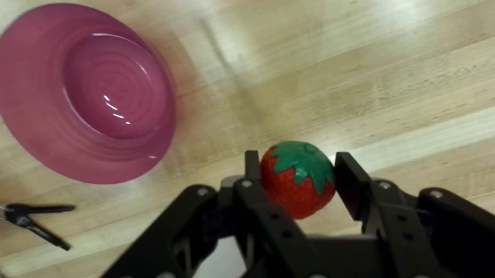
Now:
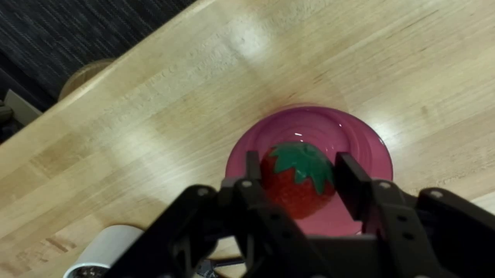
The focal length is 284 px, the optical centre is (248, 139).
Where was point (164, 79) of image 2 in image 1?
out of view
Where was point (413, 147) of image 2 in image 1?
[234, 99]
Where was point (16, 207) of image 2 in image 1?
out of view
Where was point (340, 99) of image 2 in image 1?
[158, 30]
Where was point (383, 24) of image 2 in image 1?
out of view
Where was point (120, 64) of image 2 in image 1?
out of view
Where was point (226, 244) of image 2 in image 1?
[43, 188]
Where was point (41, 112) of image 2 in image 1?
out of view
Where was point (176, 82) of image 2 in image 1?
out of view
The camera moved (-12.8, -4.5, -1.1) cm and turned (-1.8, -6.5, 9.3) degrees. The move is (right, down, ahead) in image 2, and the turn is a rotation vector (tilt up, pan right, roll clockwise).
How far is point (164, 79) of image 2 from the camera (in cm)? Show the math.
Match in image 1: out of view, so can't triangulate
Depth by eye ≈ 22.8 cm
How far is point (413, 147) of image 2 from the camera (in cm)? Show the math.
Match in image 1: (234, 99)
Lens distortion: small
Without the rotation = (234, 99) rotated by (1.8, 6.5, -9.3) degrees = (259, 90)
Parallax in x = 259 - 413 = -154 px
Pixels from centre = 259 - 248 = 11 px
Depth = (focal length · move right - pixels from centre · move ahead) / parallax = (284 · (-12.8) - 11 · (-1.1)) / (-154) = (-3635.2 - (-12.1)) / (-154) = -3623.1 / (-154) = 23.5 cm
